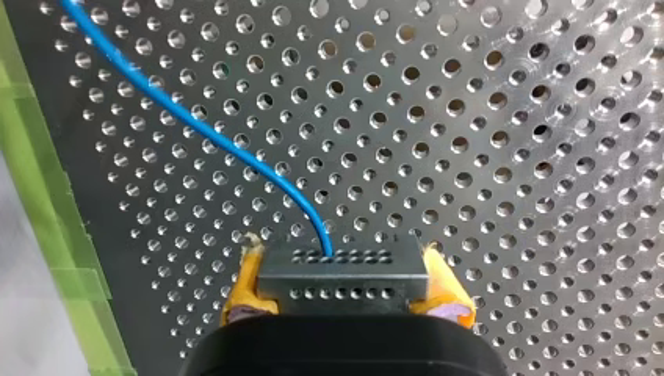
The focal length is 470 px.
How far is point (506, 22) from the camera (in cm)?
22.3
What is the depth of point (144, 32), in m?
0.26
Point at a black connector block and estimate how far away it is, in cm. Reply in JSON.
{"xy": [342, 265], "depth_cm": 11.3}
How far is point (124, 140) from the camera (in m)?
0.28
